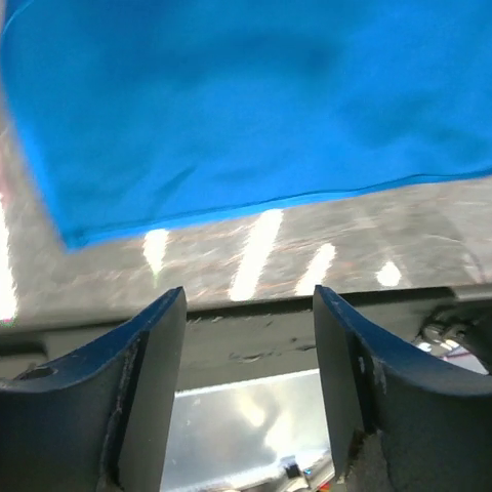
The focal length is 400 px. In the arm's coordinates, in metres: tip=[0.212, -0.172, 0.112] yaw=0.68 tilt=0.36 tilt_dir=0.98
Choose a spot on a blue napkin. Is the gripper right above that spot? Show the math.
Blue napkin: pixel (166, 113)
Spot straight below the gripper: (185, 158)
Offset right in the picture ≈ -0.006 m
Offset up in the picture ≈ 0.028 m
Picture right, in the arm's axes = (cos(yaw), sin(yaw)) = (cos(0.68), sin(0.68)) = (0.778, 0.629)
Picture up, in the arm's axes = (-sin(yaw), cos(yaw)) = (-0.629, 0.778)
Move = offset right × picture right + offset up × picture up = -0.006 × (0.778, 0.629) + 0.028 × (-0.629, 0.778) = (-0.022, 0.018) m
New position = tip + move = (0.212, -0.172) + (-0.022, 0.018) = (0.190, -0.154) m
Distance to move = √((-0.022)² + 0.018²) = 0.028 m
Lined up (within 0.02 m)? 0.028 ≥ 0.02, so no
